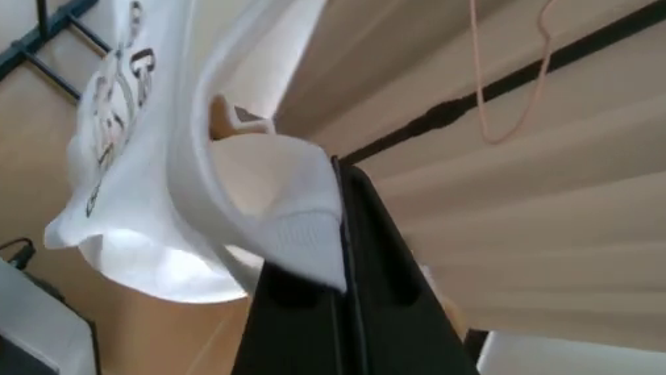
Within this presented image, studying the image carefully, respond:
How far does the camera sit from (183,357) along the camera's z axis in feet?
3.77

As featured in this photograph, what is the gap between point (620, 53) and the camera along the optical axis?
0.66 meters

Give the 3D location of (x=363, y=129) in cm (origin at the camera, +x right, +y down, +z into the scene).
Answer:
(8.0, -15.0, 113.3)

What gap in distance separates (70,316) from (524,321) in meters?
1.31

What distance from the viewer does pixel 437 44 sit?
78.7cm

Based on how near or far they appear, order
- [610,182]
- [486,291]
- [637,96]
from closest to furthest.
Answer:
[637,96] → [610,182] → [486,291]

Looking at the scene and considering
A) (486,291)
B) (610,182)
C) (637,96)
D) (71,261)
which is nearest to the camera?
(637,96)

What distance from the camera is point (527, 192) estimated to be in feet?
3.13

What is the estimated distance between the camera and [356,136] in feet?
3.87

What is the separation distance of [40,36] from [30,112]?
0.21 m

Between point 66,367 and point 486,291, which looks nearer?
point 66,367

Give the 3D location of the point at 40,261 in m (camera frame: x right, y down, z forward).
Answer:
(-0.739, 0.187, 1.011)

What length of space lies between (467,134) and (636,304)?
611 mm

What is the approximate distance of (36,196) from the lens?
1.03m

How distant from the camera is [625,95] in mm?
686

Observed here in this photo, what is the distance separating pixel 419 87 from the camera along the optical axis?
88.8 centimetres

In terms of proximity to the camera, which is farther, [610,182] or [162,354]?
[162,354]

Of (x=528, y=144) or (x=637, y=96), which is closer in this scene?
(x=637, y=96)

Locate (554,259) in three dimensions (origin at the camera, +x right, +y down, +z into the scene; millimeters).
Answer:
(547, 180, 1102)

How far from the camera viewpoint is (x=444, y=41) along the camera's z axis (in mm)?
777

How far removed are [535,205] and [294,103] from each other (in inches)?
26.86

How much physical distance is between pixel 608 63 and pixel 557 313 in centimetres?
87.4

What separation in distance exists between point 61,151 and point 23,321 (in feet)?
1.61
